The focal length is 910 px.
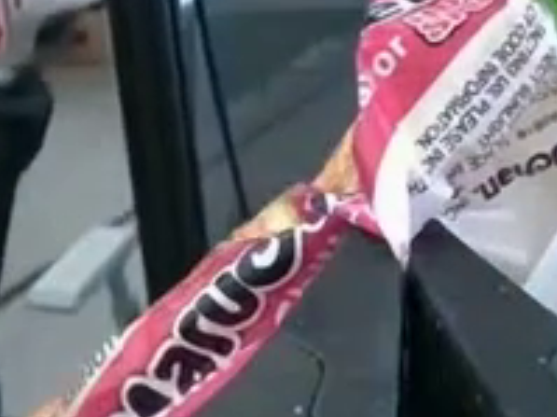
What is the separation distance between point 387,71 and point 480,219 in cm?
2.1

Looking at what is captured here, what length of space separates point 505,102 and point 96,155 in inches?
145.93

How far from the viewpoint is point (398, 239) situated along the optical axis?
0.330 feet

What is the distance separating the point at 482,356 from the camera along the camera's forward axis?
2.86 inches

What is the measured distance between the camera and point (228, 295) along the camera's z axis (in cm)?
10.2

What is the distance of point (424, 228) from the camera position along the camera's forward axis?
0.102 m

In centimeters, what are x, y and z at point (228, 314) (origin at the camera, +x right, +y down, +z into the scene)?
(-0.5, 1.1, 10.1)

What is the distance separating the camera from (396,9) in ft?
0.369

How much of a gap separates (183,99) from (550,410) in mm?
459

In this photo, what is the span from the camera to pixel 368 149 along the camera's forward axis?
0.351 ft

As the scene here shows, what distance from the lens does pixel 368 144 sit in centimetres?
10.7

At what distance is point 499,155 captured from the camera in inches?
4.29

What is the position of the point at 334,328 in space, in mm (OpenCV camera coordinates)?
(5, 10, 76)

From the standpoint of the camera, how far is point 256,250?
0.104 meters

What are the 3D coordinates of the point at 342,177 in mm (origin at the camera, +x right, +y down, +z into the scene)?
(8, -4, 110)
